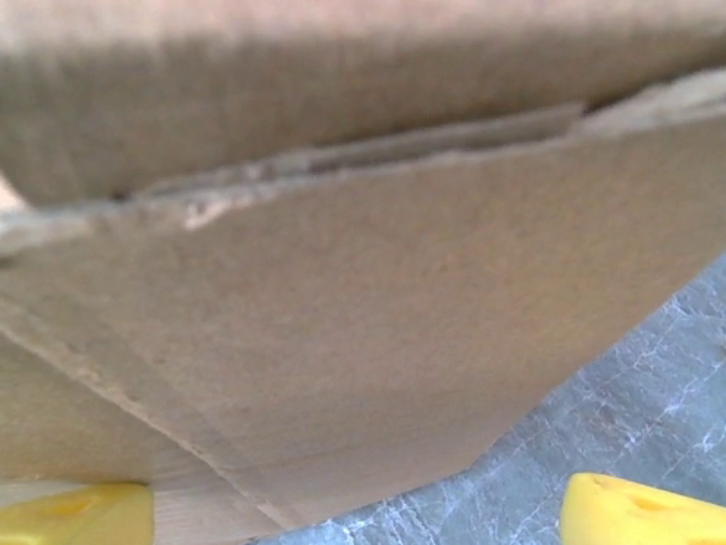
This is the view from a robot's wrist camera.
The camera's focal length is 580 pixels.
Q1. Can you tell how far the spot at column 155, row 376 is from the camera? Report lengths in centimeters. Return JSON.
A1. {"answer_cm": 6.0}

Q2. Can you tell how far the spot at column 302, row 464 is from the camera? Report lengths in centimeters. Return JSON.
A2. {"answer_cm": 10.4}

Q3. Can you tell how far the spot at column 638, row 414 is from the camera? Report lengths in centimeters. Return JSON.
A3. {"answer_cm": 16.6}

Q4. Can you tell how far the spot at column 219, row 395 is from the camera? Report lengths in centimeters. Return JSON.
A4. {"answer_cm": 6.7}

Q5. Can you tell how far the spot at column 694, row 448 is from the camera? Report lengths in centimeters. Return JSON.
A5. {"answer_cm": 16.0}

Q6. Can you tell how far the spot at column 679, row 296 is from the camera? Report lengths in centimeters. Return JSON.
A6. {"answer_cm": 17.5}

